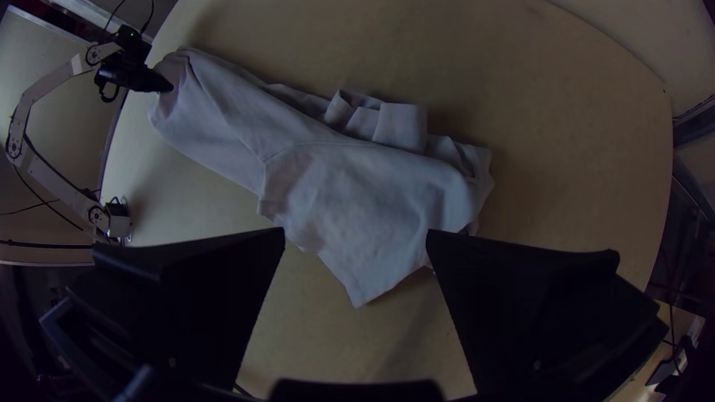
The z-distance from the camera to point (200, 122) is 12.8 inches.
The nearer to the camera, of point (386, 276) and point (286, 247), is point (386, 276).
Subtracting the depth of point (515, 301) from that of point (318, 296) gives 8.8 inches.
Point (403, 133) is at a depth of 9.1 inches.
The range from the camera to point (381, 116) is 9.4 inches.
